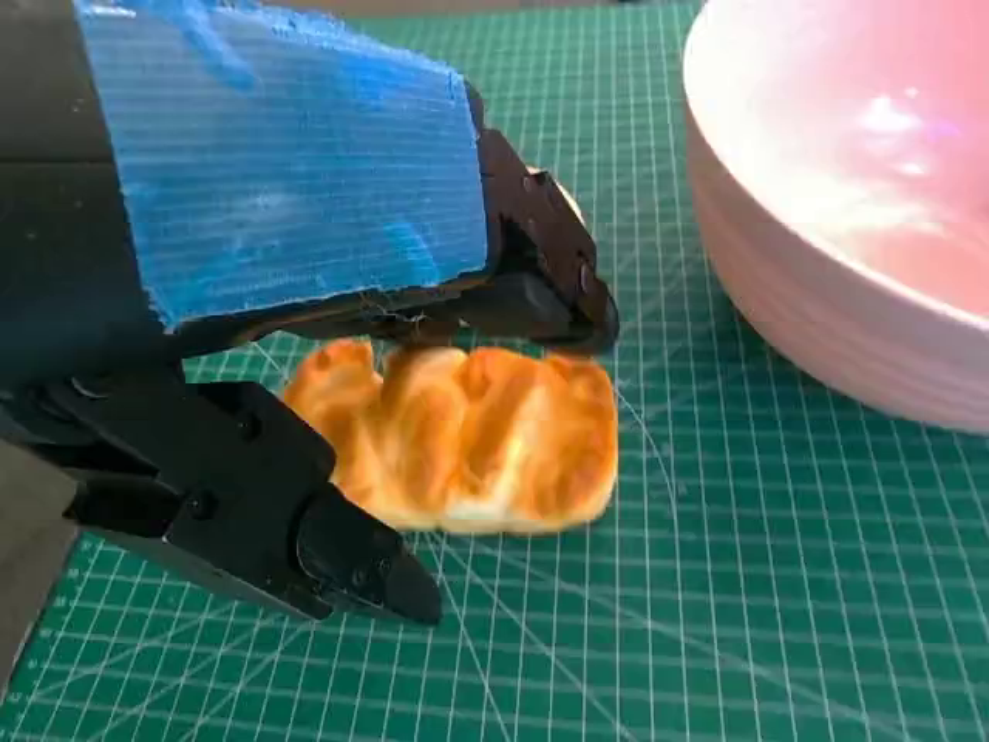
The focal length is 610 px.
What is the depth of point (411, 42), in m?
0.398
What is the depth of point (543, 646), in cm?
18.7
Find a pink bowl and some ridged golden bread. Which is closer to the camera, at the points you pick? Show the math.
Pink bowl: pixel (866, 186), depth ≈ 25.4 cm
Ridged golden bread: pixel (464, 433), depth ≈ 18.4 cm
Comparison: 18.4 < 25.4
Closer to the camera: ridged golden bread
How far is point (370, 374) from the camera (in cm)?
19.9
